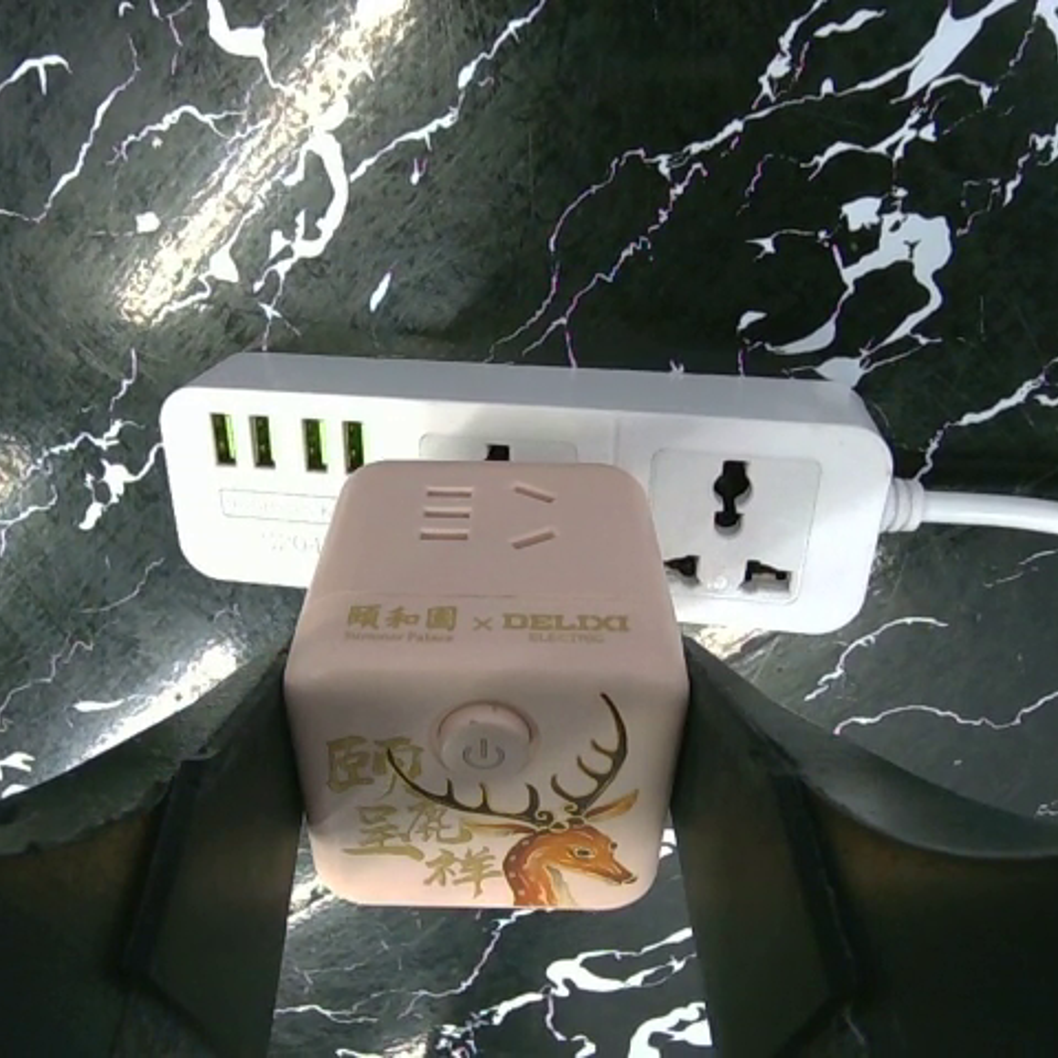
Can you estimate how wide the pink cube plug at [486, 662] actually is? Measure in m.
around 0.054 meters
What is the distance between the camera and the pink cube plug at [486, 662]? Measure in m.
around 0.114 meters
